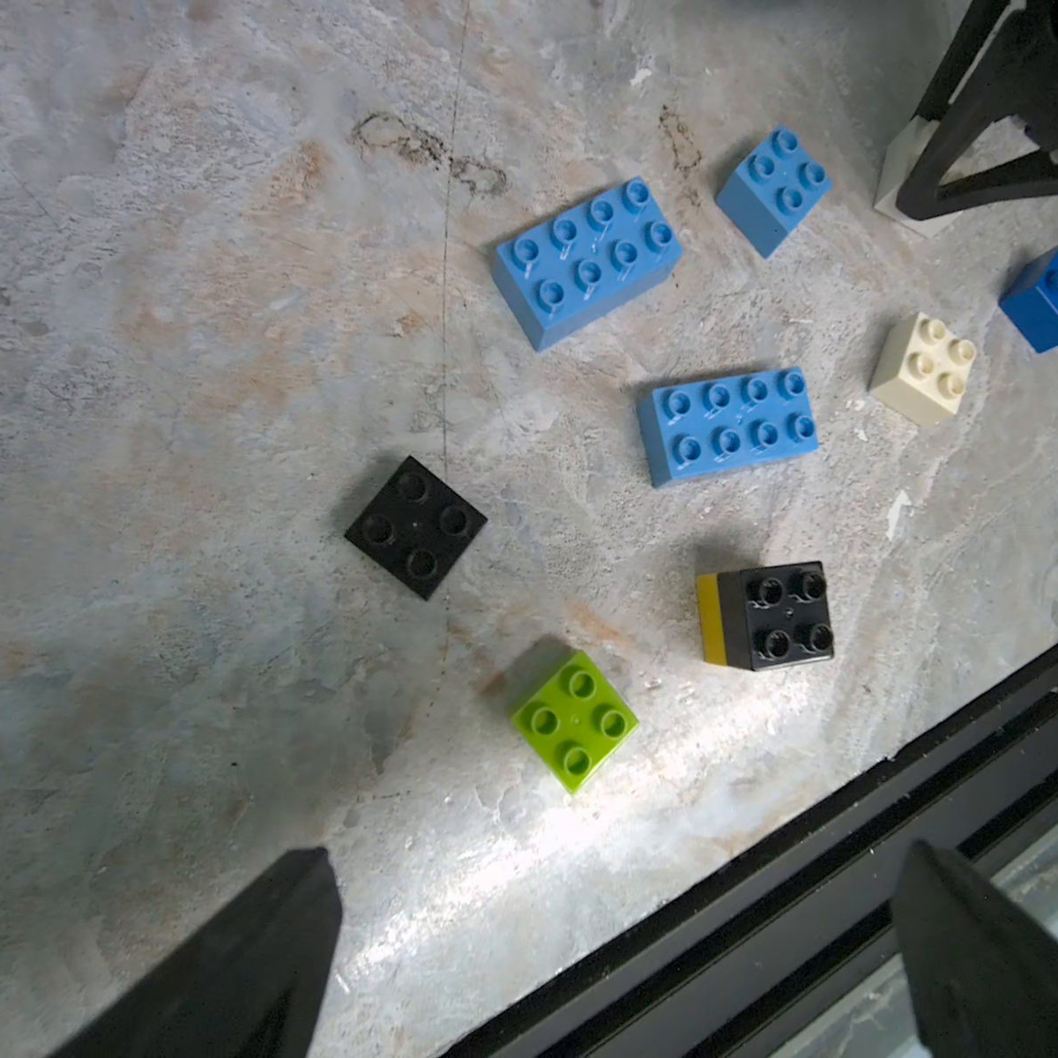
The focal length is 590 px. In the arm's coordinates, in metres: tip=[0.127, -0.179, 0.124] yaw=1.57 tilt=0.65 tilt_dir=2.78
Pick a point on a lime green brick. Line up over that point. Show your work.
Lime green brick: at (574, 721)
Spot straight below the gripper: (534, 750)
Gap right in the image: about 0.013 m
Gap up in the image: about 0.008 m
Image right, in the arm's axes = (cos(yaw), sin(yaw)) = (cos(1.57), sin(1.57)) = (0.001, 1.000)
Image up, in the arm's axes = (-sin(yaw), cos(yaw)) = (-1.000, 0.001)
Move = gap right * image right + gap up * image up = 0.013 * (0.001, 1.000) + 0.008 * (-1.000, 0.001) = (-0.008, 0.013) m
Goal = tip + move = (0.127, -0.179) + (-0.008, 0.013) = (0.119, -0.166) m
Distance to move = sqrt((-0.008)^2 + 0.013^2) = 0.015 m
Lined up before moving (within 0.02 m)? 0.015 < 0.02, so yes
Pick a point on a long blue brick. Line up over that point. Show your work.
Long blue brick: at (585, 262)
Spot straight below the gripper: (534, 750)
Gap right in the image: about 0.016 m
Gap up in the image: about 0.155 m
Image right, in the arm's axes = (cos(yaw), sin(yaw)) = (cos(1.57), sin(1.57)) = (0.001, 1.000)
Image up, in the arm's axes = (-sin(yaw), cos(yaw)) = (-1.000, 0.001)
Move = gap right * image right + gap up * image up = 0.016 * (0.001, 1.000) + 0.155 * (-1.000, 0.001) = (-0.155, 0.016) m
Goal = tip + move = (0.127, -0.179) + (-0.155, 0.016) = (-0.028, -0.163) m
Distance to move = sqrt((-0.155)^2 + 0.016^2) = 0.156 m
Lined up before moving (within 0.02 m)? 0.156 >= 0.02, so no
